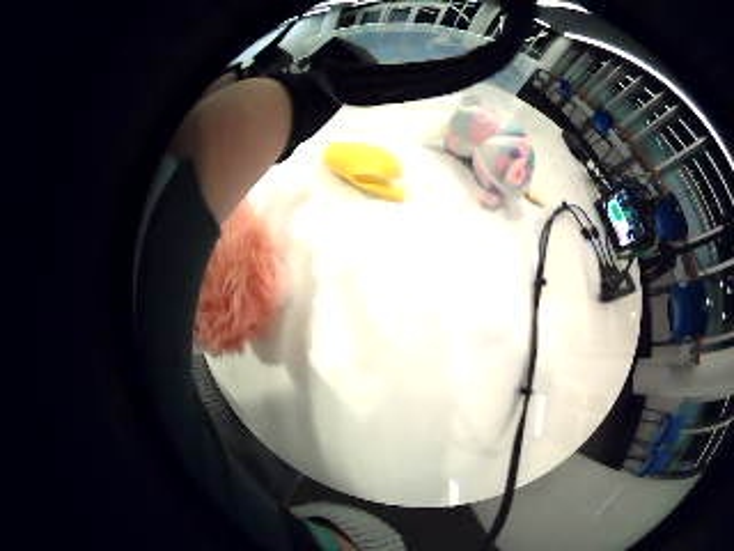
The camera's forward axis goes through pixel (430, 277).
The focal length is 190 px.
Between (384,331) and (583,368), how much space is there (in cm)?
27.0

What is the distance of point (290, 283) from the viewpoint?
0.139 meters

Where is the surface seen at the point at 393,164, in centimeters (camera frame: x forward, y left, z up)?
(16.3, 3.7, 11.3)

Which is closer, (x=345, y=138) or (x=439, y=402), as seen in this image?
(x=439, y=402)

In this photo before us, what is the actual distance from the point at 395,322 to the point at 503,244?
0.470 feet

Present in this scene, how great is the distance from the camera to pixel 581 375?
181mm

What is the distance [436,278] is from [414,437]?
5.85 inches

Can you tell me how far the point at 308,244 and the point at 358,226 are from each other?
53 mm

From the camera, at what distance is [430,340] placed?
6.13 inches

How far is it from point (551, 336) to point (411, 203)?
0.222 m

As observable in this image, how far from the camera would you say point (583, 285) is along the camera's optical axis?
0.735 feet

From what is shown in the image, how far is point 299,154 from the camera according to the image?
177mm

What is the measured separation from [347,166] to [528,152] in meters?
0.185

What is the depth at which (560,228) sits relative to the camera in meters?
0.245

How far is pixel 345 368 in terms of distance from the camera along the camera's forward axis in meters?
0.133

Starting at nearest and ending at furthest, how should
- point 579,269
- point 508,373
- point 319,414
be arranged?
point 319,414 → point 508,373 → point 579,269

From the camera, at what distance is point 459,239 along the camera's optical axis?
19.0cm

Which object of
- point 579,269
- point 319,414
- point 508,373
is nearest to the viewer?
point 319,414

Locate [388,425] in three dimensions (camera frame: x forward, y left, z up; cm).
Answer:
(12.5, 3.5, -12.6)

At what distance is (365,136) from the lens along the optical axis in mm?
204

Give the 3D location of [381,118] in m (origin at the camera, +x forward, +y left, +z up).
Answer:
(0.221, 0.077, 0.254)

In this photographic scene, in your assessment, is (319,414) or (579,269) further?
(579,269)

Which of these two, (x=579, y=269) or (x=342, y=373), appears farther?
(x=579, y=269)
